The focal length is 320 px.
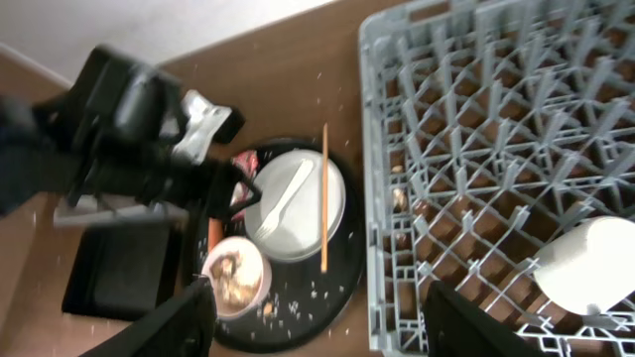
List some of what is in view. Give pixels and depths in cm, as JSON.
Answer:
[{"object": "dishwasher rack", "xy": [466, 119], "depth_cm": 47.0}]

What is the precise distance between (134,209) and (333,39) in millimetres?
505

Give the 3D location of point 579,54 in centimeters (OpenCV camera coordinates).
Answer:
(35.6, -16.7, 42.8)

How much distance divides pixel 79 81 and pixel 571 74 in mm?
568

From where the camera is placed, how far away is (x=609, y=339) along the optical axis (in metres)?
0.325

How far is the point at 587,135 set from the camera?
15.62 inches

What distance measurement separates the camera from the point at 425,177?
461mm

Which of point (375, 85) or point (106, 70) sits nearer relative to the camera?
point (106, 70)

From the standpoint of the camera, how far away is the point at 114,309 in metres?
0.644

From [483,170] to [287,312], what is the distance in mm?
349

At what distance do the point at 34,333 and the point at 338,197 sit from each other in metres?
0.777

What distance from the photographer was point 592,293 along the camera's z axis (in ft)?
0.969

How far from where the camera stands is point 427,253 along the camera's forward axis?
0.433m

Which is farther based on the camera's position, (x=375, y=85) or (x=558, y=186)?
(x=375, y=85)

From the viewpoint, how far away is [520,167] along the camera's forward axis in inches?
16.20

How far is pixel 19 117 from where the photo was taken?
23.5cm

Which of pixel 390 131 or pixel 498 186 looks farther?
pixel 390 131

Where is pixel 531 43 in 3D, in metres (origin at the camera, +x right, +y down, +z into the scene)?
(0.292, -0.182, 0.430)
